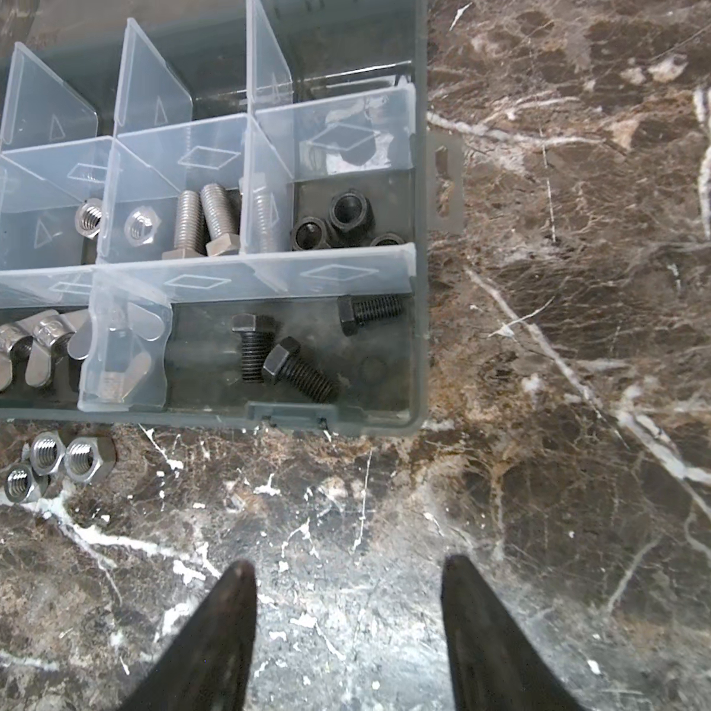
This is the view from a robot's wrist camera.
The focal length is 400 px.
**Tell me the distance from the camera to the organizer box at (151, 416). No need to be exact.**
Estimated at 177 millimeters.

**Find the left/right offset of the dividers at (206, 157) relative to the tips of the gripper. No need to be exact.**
71 millimeters left, roughly.

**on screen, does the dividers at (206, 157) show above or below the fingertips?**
The dividers at (206, 157) appears above the fingertips in the image.

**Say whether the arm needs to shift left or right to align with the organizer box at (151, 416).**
Left, as far as I can tell.

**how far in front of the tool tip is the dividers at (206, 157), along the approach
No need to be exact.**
164 millimeters along the approach axis.

